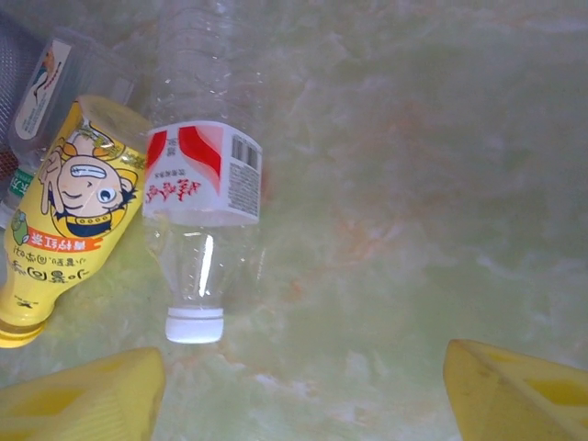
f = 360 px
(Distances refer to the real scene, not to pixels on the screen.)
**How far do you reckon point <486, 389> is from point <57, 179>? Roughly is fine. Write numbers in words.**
Twenty-four centimetres.

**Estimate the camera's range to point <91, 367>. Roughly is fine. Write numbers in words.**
Eight centimetres.

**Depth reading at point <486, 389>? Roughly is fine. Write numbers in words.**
Seven centimetres.

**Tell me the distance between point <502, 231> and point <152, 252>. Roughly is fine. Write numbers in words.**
Nineteen centimetres.

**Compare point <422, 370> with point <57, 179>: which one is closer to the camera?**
Point <422, 370>.

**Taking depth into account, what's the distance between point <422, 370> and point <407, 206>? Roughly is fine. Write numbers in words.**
Nine centimetres.

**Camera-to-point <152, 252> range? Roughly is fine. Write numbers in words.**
Twenty-one centimetres.

